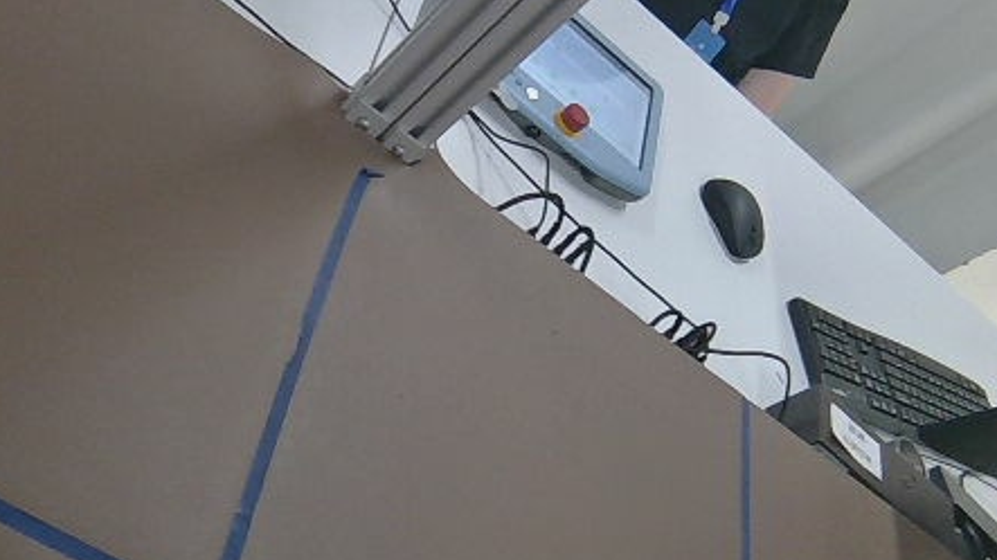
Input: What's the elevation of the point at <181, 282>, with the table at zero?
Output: 0.0 centimeters
